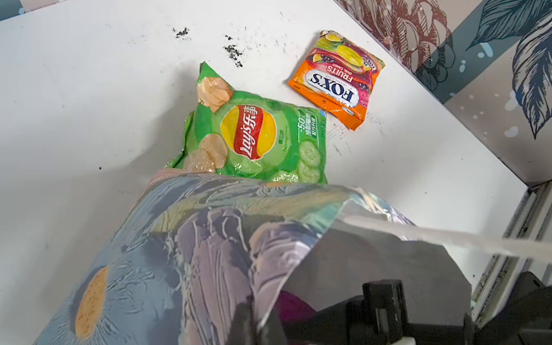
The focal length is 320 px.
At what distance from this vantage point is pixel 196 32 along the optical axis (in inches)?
20.47

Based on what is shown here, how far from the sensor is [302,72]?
53.6 cm

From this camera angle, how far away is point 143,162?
0.411 meters

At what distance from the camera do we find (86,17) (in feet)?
1.525

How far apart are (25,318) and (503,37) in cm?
75.6

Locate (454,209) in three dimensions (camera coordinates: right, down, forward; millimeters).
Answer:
(280, 50, 541)

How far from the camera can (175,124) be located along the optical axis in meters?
0.445

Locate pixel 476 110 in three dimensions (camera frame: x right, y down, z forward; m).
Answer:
(0.393, -0.118, 0.657)

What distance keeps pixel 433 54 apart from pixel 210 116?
1.643 feet

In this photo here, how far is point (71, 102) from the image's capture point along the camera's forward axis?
410 mm

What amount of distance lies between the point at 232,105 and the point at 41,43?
0.969 ft

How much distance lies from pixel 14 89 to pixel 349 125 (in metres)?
0.489

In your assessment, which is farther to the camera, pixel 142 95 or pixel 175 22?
pixel 175 22

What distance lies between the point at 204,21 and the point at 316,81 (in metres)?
0.219

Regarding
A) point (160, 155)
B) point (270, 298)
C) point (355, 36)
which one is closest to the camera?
point (270, 298)

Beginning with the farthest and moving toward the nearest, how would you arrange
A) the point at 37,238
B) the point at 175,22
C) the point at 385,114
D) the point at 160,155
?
1. the point at 385,114
2. the point at 175,22
3. the point at 160,155
4. the point at 37,238

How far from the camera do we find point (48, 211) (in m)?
0.357

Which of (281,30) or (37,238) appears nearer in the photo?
(37,238)

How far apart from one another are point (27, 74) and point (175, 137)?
0.217 m

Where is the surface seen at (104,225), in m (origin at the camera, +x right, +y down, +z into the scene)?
(-0.201, 0.056, 0.370)

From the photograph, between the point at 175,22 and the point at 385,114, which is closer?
the point at 175,22

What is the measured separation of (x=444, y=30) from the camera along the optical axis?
0.607 metres

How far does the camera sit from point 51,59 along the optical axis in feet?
1.386
